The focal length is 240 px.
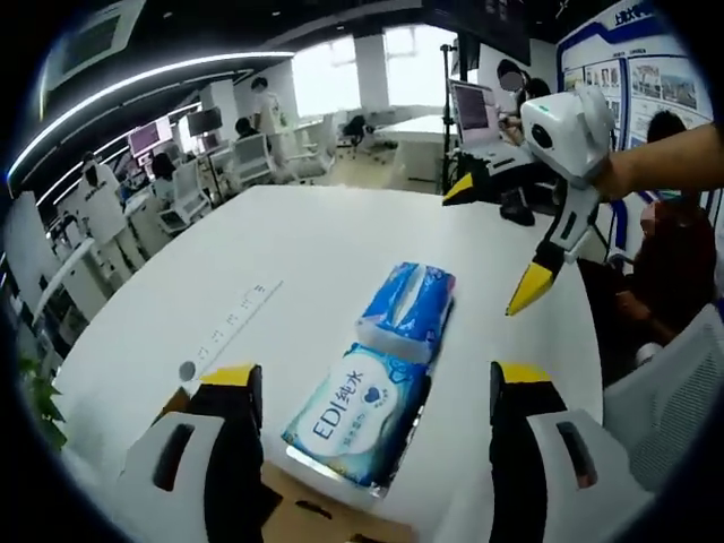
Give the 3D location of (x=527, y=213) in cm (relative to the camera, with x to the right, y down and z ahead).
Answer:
(40.3, -12.5, 51.3)

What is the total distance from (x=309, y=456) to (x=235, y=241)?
565mm

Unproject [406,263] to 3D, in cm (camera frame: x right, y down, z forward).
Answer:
(5.3, 0.2, 35.4)

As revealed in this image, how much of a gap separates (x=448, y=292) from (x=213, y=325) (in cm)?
39.7

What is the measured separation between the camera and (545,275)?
0.15 m

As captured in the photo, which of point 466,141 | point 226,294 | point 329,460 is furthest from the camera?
point 466,141

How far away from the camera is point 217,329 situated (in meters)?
0.34

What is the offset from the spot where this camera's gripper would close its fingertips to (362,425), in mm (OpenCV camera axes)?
(-5, 90, 46)

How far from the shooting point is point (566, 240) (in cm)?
14.3

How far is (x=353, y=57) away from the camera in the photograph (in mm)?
3606

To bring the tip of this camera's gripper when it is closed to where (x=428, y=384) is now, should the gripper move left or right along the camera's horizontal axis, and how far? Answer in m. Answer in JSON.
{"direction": "right", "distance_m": 0.071}

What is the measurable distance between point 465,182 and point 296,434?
1.021 ft

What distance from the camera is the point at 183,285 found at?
1.448 feet

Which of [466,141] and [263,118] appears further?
[263,118]

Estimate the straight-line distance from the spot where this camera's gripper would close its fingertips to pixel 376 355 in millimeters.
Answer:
119

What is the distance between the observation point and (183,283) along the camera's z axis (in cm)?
44.8

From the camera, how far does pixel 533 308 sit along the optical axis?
1.045 feet

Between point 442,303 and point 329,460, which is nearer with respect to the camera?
point 329,460

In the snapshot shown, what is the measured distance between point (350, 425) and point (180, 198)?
2467 mm

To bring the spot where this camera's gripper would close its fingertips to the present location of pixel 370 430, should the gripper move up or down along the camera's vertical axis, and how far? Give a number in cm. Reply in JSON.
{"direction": "down", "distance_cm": 9.3}

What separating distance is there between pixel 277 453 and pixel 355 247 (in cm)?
39.8

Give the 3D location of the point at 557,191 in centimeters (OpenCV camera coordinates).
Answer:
(17.2, -6.5, 16.4)

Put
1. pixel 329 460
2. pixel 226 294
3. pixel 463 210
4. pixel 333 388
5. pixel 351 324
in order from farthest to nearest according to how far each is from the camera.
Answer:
pixel 463 210 → pixel 226 294 → pixel 351 324 → pixel 333 388 → pixel 329 460

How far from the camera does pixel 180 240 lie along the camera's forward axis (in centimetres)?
64.0

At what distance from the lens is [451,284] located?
13.04 inches

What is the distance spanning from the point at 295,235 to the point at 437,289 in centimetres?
37.9

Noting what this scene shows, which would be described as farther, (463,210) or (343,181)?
(343,181)
